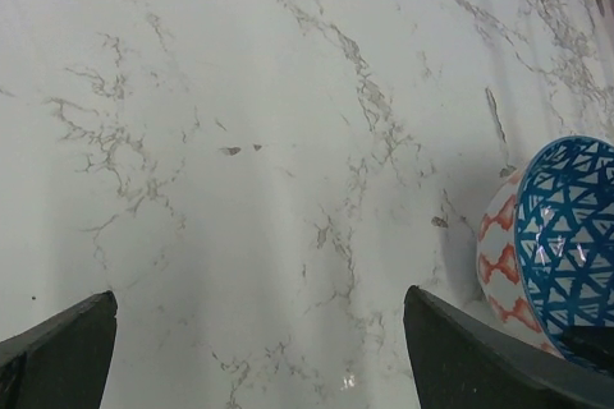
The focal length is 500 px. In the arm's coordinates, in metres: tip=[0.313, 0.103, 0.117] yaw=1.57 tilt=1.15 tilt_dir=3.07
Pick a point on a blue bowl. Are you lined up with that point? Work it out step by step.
Blue bowl: pixel (591, 225)
Going straight down, the gripper lands at: (227, 333)
Error right in the image ≈ 0.197 m
Error up in the image ≈ 0.058 m
Image right, in the arm's axes = (cos(yaw), sin(yaw)) = (cos(1.57), sin(1.57)) = (0.001, 1.000)
Image up, in the arm's axes = (-sin(yaw), cos(yaw)) = (-1.000, 0.001)
Move = error right * image right + error up * image up = 0.197 * (0.001, 1.000) + 0.058 * (-1.000, 0.001) = (-0.058, 0.197) m
Goal = tip + move = (0.313, 0.103) + (-0.058, 0.197) = (0.255, 0.300) m
Length of the move = sqrt((-0.058)^2 + 0.197^2) = 0.205 m
Lined up (within 0.02 m)? 0.205 >= 0.02, so no
